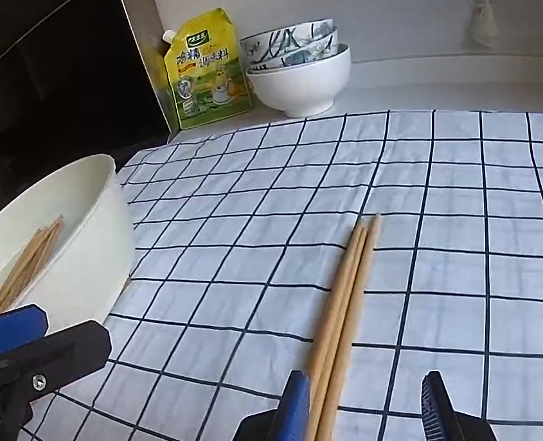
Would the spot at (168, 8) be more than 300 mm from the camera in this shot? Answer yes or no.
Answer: yes
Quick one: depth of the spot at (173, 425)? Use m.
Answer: 0.194 m
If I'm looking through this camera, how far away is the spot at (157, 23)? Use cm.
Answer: 56.4 cm
